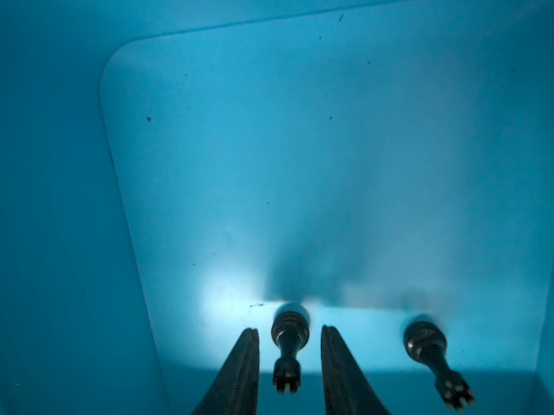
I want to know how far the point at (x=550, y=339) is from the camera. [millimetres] The camera is 94 mm from the point at (x=550, y=339).
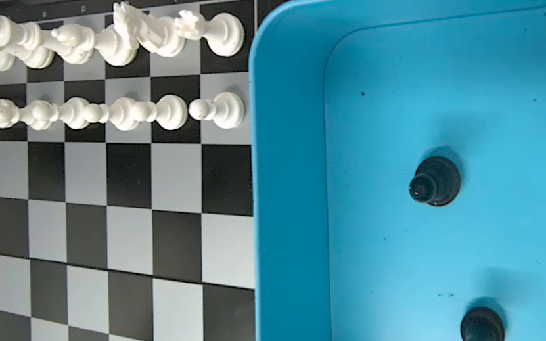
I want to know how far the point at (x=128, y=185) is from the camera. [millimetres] The camera is 258 mm from the point at (x=128, y=185).
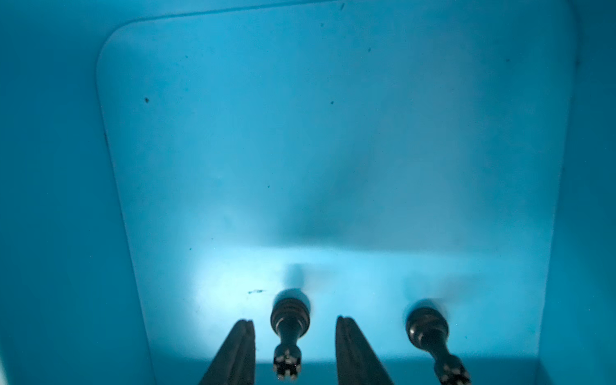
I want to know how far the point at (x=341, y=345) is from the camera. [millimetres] The camera is 87 mm from the point at (x=341, y=345).
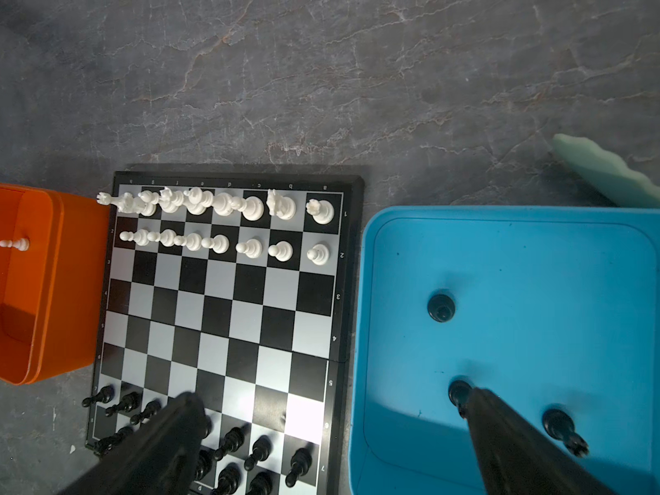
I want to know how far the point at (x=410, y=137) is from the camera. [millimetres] The camera is 227 mm from the point at (x=410, y=137).
